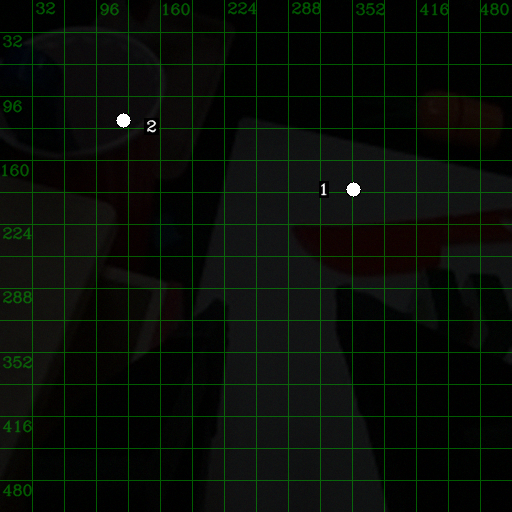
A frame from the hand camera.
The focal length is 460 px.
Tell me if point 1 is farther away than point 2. Yes
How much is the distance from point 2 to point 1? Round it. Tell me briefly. Just about 19 centimeters.
